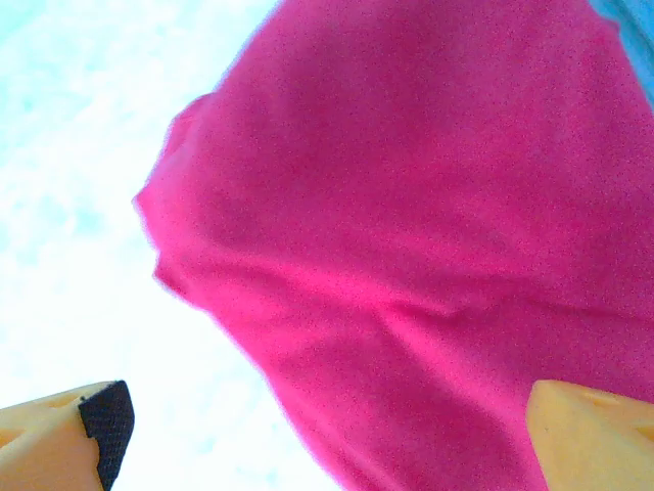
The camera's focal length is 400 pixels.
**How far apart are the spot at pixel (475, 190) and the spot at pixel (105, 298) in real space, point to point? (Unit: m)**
0.285 meters.

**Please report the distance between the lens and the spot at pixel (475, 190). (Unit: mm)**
147 millimeters.

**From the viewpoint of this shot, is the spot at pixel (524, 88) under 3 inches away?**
No.

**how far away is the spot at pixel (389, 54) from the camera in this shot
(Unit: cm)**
14.7 centimeters.

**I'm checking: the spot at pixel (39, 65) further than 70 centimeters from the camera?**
No.

